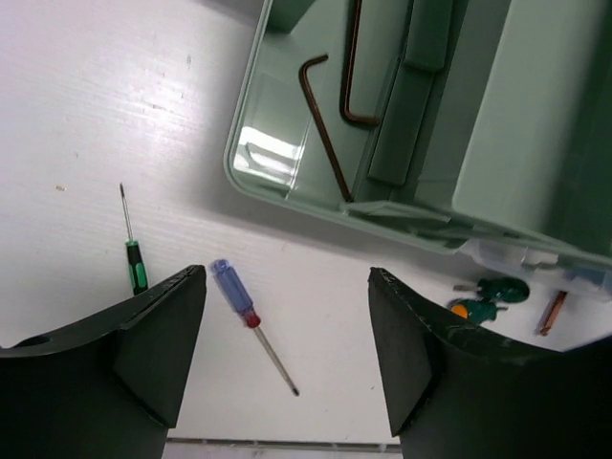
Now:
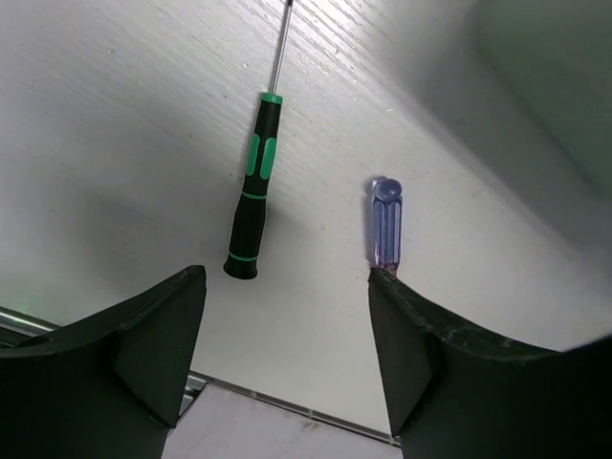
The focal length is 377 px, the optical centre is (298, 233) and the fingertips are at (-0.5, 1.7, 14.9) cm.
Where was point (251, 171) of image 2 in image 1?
[134, 285]
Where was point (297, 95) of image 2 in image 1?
[147, 235]
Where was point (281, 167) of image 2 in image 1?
[154, 276]
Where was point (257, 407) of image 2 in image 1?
[210, 450]
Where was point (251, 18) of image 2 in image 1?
[106, 208]
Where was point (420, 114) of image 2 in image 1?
[222, 218]
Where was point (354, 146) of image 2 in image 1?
[192, 249]
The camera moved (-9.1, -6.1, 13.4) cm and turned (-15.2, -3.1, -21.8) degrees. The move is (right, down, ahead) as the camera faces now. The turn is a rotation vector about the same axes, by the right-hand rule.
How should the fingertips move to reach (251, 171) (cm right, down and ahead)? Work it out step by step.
Match in image 1: (134, 285)
Lens distortion: small
With the camera's turn undone = (134, 285) rotated by (15.2, 3.1, 21.8) degrees = (166, 126)
Shift in x = 166 - 251 = -85 px
Pixels from centre = 166 - 298 = -132 px
Depth = (focal length · move right - pixels from centre · move ahead) / shift = (377 · (-9.1) - (-132) · 13.4) / (-85) = (-3430.7 - (-1768.8)) / (-85) = -1661.9 / (-85) = 19.6 cm
Right of the camera = (x - centre x) · depth / focal length = (251 - 298) · 19.6 / 377 = -2.4 cm
Down from the camera = (y - centre y) · depth / focal length = (171 - 233) · 19.6 / 377 = -3.2 cm
Offset = (right, down, depth) - fingertips = (-2.4, -3.2, 19.6) - (-0.5, 1.7, 14.9) = (-1.9, -4.9, 4.7) cm
Between the fingers? no
